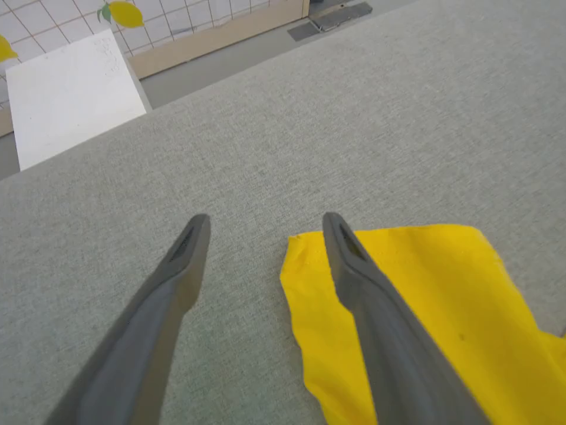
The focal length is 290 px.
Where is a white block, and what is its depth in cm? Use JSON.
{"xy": [75, 89], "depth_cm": 50.5}
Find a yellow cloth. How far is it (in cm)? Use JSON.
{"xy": [542, 378], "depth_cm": 11.2}
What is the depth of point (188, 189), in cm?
17.3
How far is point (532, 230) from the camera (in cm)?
14.8
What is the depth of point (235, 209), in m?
0.16
